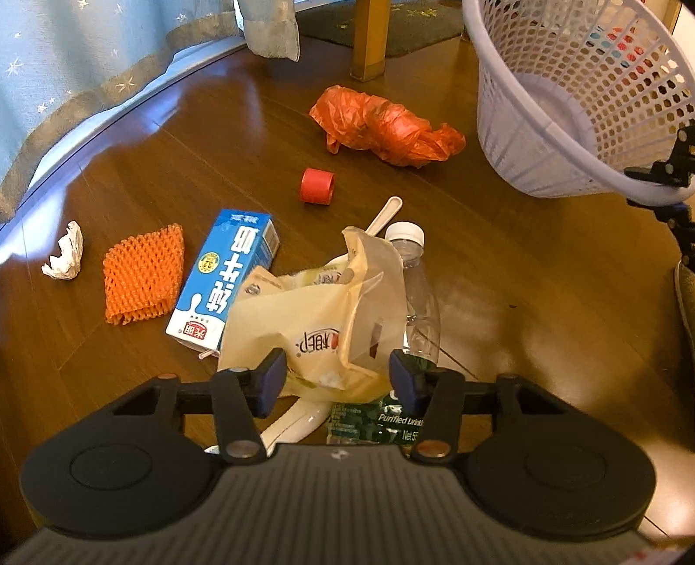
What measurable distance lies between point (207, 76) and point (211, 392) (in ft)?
1.949

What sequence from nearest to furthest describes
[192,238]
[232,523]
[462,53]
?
[232,523] < [192,238] < [462,53]

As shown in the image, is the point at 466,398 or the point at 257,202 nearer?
the point at 466,398

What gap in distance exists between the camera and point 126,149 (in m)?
0.369

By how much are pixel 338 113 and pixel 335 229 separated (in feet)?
0.424

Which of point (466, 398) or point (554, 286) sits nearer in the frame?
point (466, 398)

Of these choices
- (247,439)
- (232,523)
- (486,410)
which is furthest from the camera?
(486,410)

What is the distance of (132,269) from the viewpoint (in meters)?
0.254

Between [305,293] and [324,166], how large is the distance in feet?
0.750

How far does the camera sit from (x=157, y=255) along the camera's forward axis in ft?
0.872

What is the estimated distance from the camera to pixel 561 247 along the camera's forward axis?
29.6 centimetres

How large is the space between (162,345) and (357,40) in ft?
1.523

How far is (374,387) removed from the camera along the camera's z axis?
151 mm

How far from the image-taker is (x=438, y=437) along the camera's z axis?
0.064m

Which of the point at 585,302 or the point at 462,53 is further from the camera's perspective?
the point at 462,53

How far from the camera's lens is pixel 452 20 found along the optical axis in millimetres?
634

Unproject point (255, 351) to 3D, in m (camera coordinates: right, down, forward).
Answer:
(-0.046, 0.034, 0.154)

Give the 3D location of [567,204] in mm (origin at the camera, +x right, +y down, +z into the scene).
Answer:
(273, -94, 325)

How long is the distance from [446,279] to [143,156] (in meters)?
0.413

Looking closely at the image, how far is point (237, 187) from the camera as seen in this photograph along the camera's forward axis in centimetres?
32.5

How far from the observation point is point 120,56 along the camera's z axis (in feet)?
1.008

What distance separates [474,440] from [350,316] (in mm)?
157

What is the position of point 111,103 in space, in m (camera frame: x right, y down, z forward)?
(-0.377, -0.284, 0.354)
